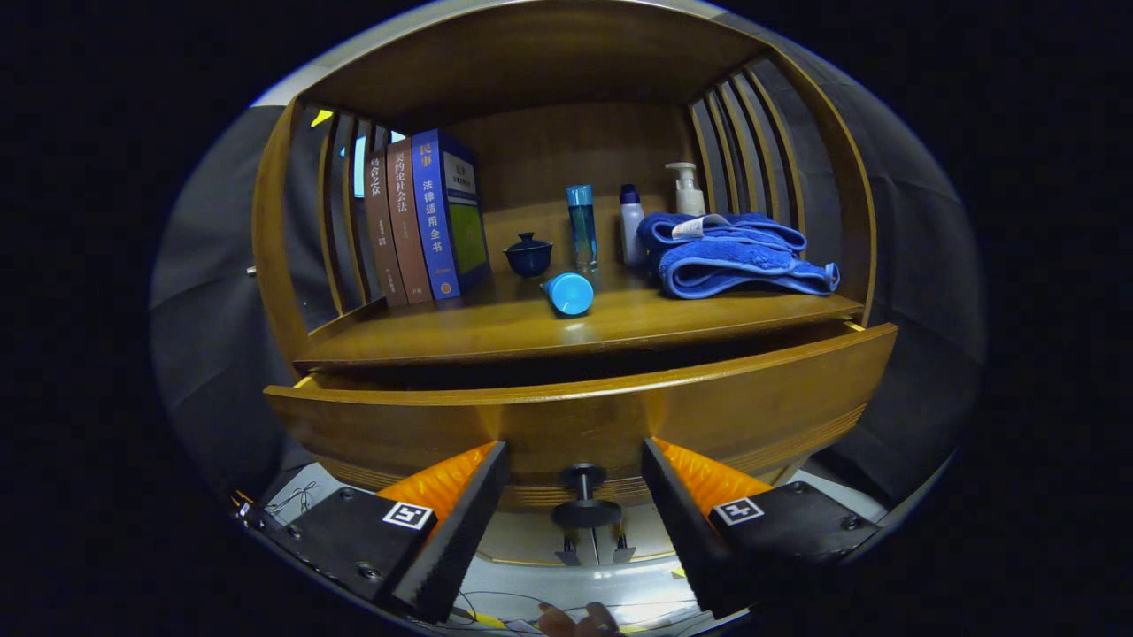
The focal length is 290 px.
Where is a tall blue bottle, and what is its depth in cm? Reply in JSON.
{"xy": [582, 225], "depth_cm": 38.4}
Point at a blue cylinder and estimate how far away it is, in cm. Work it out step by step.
Position in the image: (567, 292)
Edge pixels: (552, 304), (591, 284)
Span in the image = √((591 - 552)² + (304 - 284)²) = 44 px
True span ≈ 3.2 cm
Depth = focal length · true span / span in the image = 290 · 3.2 / 44 = 21.1 cm
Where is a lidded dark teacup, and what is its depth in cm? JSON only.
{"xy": [527, 255], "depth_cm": 37.6}
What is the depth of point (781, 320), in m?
0.167
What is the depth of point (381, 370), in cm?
17.6
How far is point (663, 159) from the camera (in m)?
0.423
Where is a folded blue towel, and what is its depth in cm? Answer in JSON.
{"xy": [735, 255], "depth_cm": 20.4}
